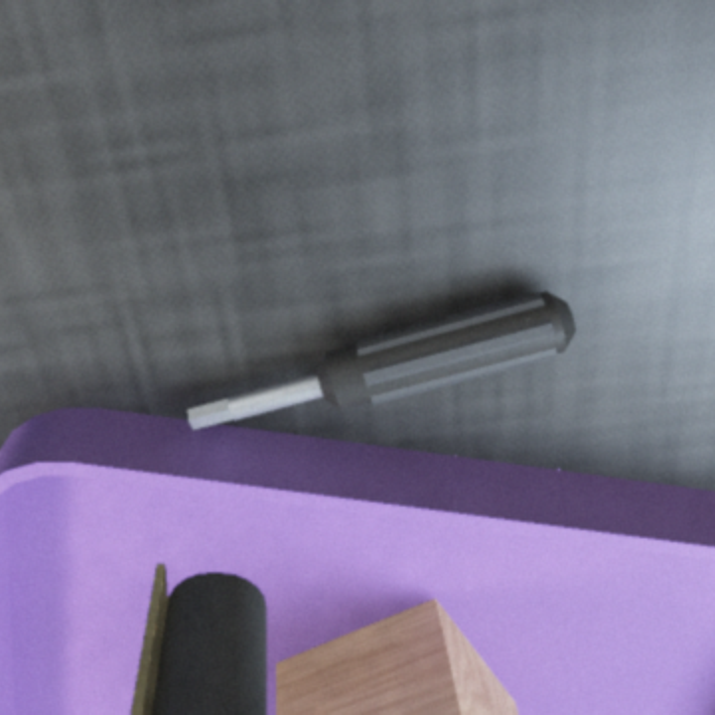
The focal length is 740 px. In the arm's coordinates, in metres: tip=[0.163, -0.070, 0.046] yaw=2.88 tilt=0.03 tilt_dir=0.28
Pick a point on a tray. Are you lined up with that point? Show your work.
Tray: at (358, 572)
Spot straight below the gripper: (143, 336)
Gap right in the image ≈ 0.054 m
Gap up in the image ≈ -0.068 m
Image right, in the arm's axes = (cos(yaw), sin(yaw)) = (cos(2.88), sin(2.88)) = (-0.966, 0.259)
Image up, in the arm's axes = (-sin(yaw), cos(yaw)) = (-0.259, -0.966)
Move = gap right * image right + gap up * image up = 0.054 * (-0.966, 0.259) + (-0.068) * (-0.259, -0.966) = (-0.035, 0.080) m
New position = tip + move = (0.163, -0.070) + (-0.035, 0.080) = (0.128, 0.010) m
Length of the move = sqrt((-0.035)^2 + 0.080^2) = 0.087 m
Lined up (within 0.02 m)? 0.087 >= 0.02, so no
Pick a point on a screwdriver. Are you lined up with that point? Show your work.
Screwdriver: at (418, 358)
Spot straight below the gripper: (143, 336)
Gap right in the image ≈ 0.059 m
Gap up in the image ≈ 0.003 m
Image right, in the arm's axes = (cos(yaw), sin(yaw)) = (cos(2.88), sin(2.88)) = (-0.966, 0.259)
Image up, in the arm's axes = (-sin(yaw), cos(yaw)) = (-0.259, -0.966)
Move = gap right * image right + gap up * image up = 0.059 * (-0.966, 0.259) + 0.003 * (-0.259, -0.966) = (-0.058, 0.012) m
New position = tip + move = (0.163, -0.070) + (-0.058, 0.012) = (0.105, -0.058) m
Length of the move = sqrt((-0.058)^2 + 0.012^2) = 0.059 m
Lined up (within 0.02 m)? 0.059 >= 0.02, so no
